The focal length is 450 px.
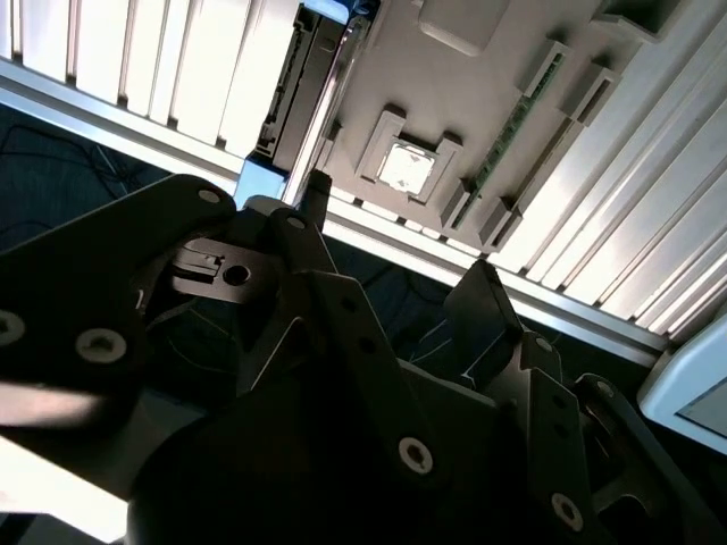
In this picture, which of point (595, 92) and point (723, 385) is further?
point (723, 385)

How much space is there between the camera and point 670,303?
40.3 centimetres

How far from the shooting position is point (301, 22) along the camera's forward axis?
16.9 cm

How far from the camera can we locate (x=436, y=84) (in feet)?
1.029

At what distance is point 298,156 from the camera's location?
0.651ft

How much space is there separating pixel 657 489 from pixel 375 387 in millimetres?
71

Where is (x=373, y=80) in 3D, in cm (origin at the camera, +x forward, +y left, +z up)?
(31.4, -0.8, 13.3)

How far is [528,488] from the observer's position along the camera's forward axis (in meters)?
0.071

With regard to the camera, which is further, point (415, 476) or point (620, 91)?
point (620, 91)

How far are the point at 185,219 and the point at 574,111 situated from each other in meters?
0.290

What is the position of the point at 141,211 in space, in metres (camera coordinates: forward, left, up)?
(0.086, 0.042, 0.011)

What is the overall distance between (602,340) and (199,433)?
449 mm

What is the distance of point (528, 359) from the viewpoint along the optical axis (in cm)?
10.9

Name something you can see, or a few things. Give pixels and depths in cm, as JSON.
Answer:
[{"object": "disk", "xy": [294, 90], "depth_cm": 18.3}]

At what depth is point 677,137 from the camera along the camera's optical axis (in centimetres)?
32.7

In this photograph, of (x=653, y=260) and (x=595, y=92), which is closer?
(x=595, y=92)

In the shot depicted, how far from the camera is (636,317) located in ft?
1.372

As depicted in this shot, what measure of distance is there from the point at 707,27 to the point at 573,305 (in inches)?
9.04
